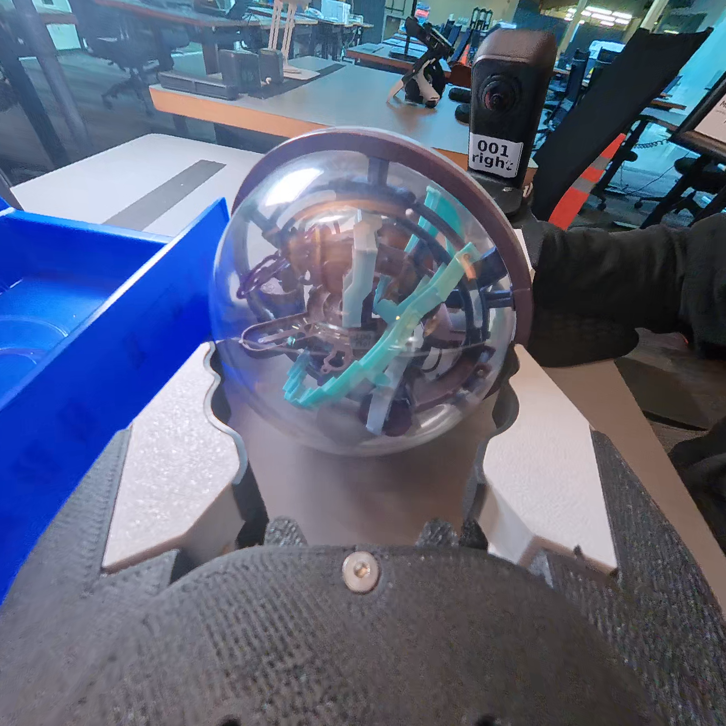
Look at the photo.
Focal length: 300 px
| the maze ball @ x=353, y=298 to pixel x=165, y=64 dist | 160.8 inches |
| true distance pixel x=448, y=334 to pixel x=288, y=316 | 2.4 inches |
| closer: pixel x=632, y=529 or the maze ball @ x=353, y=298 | pixel x=632, y=529 |
